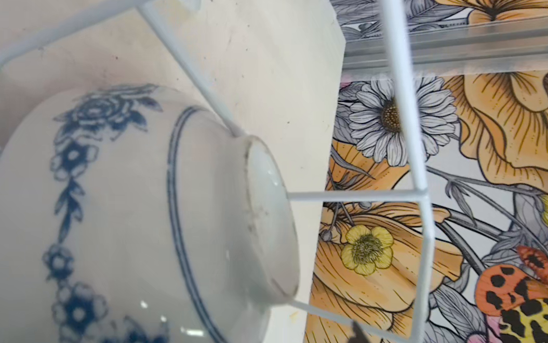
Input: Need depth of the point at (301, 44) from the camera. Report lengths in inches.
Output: I'd say 13.6 inches.
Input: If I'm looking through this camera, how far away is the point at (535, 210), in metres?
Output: Looks like 0.448 metres.
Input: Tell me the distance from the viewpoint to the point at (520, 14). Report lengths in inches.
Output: Estimated at 17.8 inches.
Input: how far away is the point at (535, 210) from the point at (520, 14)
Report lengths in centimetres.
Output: Around 19.4 centimetres.
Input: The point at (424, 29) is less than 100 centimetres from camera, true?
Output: Yes
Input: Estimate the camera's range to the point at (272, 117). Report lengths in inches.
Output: It's 11.9 inches away.
